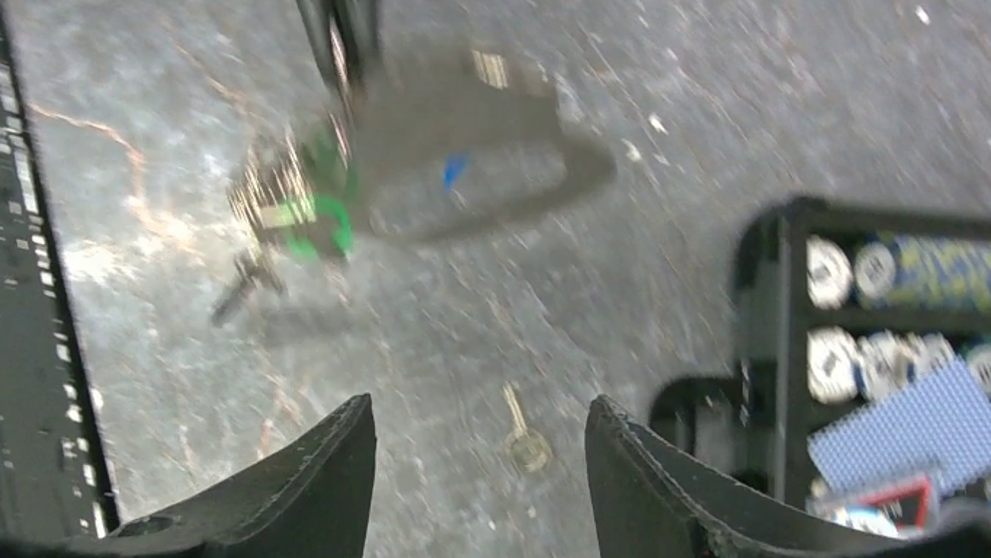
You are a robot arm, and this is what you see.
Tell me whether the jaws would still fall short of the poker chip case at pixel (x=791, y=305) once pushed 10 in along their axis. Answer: no
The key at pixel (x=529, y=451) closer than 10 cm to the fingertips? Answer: no
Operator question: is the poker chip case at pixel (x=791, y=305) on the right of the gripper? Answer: yes
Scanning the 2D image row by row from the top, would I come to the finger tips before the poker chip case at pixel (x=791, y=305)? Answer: no
